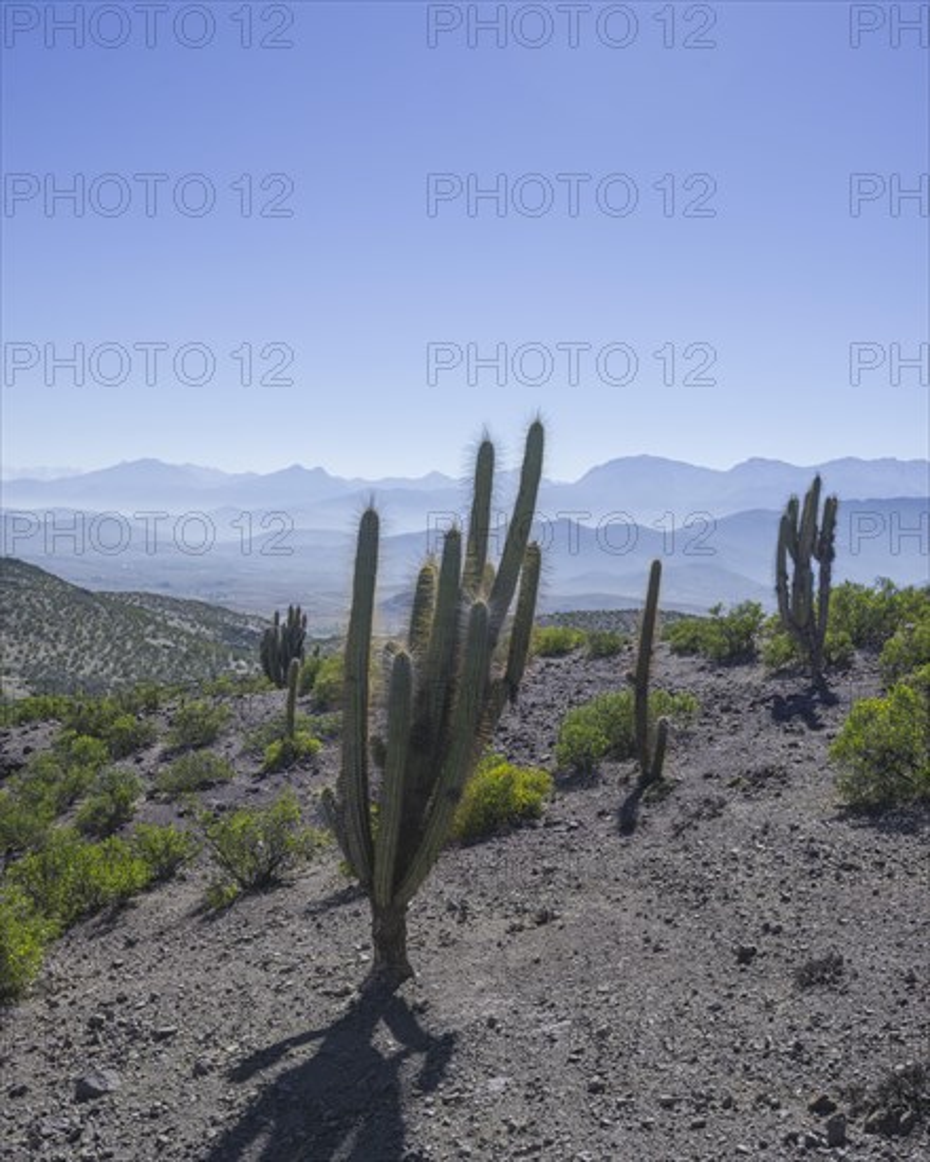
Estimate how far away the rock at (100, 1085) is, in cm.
693.0
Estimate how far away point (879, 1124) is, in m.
5.270
